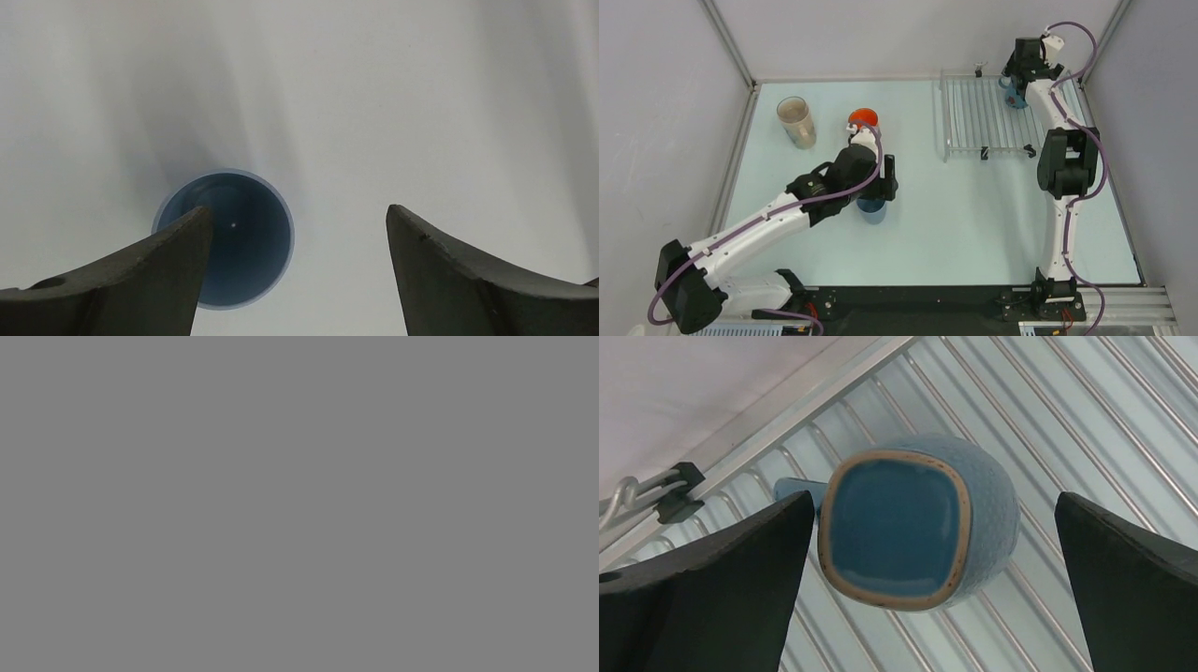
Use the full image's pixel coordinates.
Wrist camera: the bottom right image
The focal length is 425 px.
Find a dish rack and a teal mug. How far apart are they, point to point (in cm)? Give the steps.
Dish rack: pixel (1105, 408), depth: about 27.5 cm
Teal mug: pixel (899, 525), depth: about 13.6 cm
Gap in the image plane: about 13.3 cm
Depth gap = 27.5 - 13.6 = 13.9 cm
Total distance = sqrt(gap in the image plane^2 + depth gap^2) = sqrt(13.3^2 + 13.9^2) = 19.2 cm
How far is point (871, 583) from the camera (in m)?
0.13
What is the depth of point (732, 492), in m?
0.30
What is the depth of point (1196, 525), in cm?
25.8
